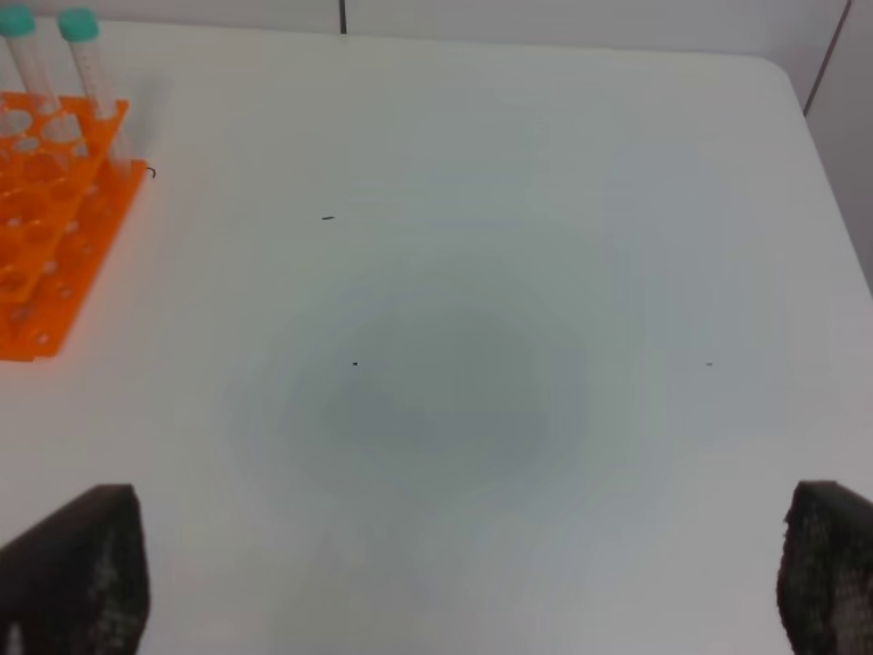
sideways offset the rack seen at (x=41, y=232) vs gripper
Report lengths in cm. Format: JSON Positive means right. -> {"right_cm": -22.1}
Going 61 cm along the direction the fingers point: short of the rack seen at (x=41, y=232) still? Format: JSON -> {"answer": false}
